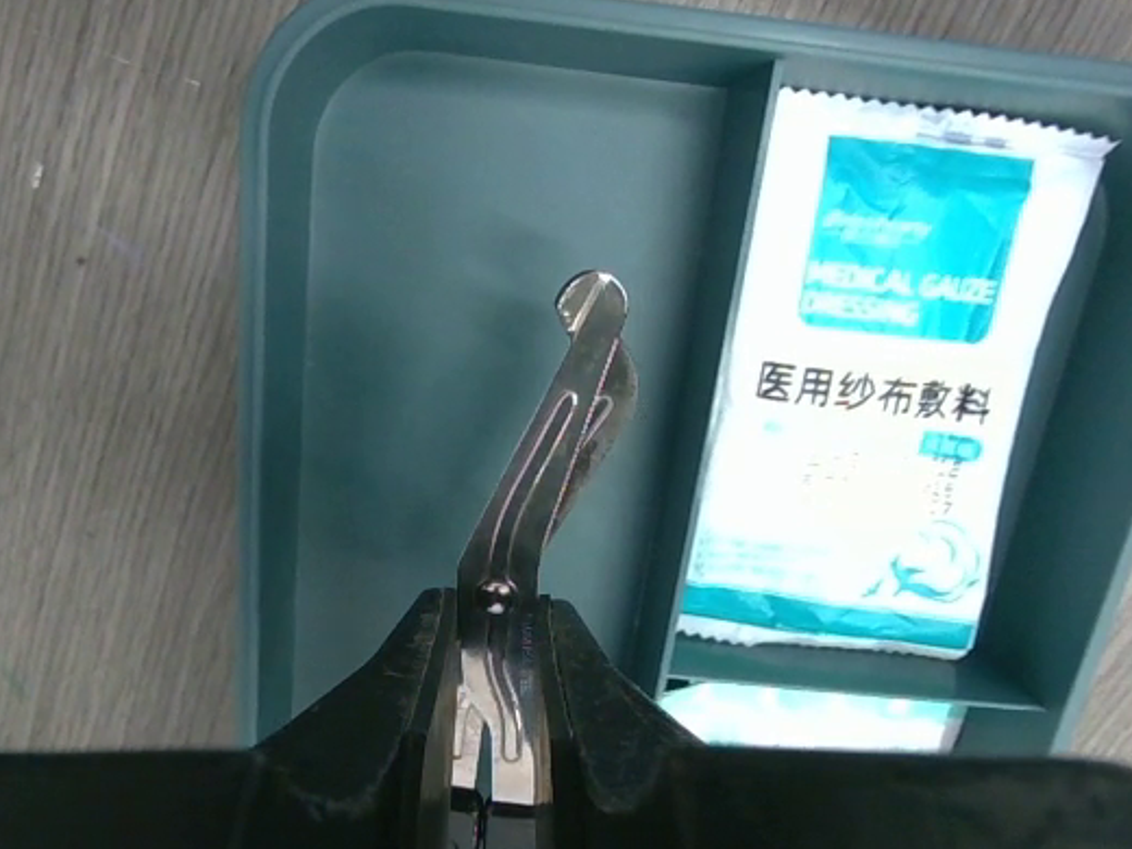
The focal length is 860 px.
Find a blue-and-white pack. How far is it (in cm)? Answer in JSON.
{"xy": [915, 227], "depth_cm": 14.5}
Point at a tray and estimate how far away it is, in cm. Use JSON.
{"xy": [460, 149], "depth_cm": 15.0}
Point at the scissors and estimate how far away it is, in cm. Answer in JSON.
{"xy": [591, 399], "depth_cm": 13.2}
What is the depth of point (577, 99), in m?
0.15
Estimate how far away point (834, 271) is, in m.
0.15
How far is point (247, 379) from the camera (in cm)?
14.3
